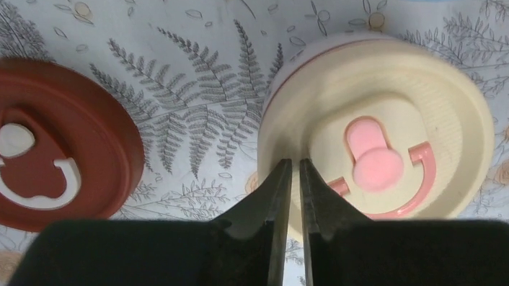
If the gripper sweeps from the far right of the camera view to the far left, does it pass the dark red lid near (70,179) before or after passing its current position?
After

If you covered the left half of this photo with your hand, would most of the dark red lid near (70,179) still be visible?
No

